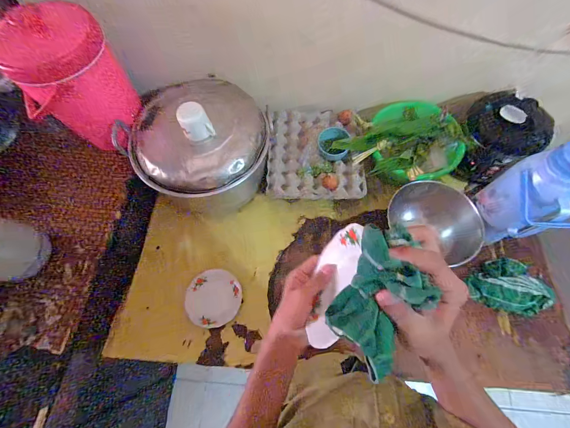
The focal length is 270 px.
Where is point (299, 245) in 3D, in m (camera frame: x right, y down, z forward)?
(0.047, 0.100, 0.854)

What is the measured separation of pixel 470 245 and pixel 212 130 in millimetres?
751

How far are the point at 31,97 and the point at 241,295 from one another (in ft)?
2.258

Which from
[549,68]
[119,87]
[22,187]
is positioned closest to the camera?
[119,87]

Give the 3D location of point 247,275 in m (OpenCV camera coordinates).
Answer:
(-0.112, 0.187, 0.802)

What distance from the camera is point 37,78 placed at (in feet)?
1.935

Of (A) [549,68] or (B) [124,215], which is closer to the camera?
(B) [124,215]

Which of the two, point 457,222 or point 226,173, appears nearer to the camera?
point 226,173

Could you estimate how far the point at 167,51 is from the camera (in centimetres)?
74.8

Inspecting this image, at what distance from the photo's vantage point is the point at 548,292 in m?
0.711

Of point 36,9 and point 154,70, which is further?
point 154,70

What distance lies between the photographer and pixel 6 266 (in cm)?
60.0

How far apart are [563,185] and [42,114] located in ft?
3.712

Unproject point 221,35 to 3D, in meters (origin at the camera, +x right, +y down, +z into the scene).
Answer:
(-0.192, -0.538, 0.806)

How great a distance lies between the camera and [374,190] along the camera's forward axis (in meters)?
0.852

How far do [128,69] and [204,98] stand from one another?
0.693 ft

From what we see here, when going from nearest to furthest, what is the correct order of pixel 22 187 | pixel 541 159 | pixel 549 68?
1. pixel 541 159
2. pixel 22 187
3. pixel 549 68

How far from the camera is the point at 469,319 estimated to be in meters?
0.748

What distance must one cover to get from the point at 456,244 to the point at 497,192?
178mm

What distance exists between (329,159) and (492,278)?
557 mm

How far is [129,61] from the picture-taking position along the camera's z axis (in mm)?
700

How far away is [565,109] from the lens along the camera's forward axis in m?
1.418

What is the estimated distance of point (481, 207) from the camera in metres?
0.699
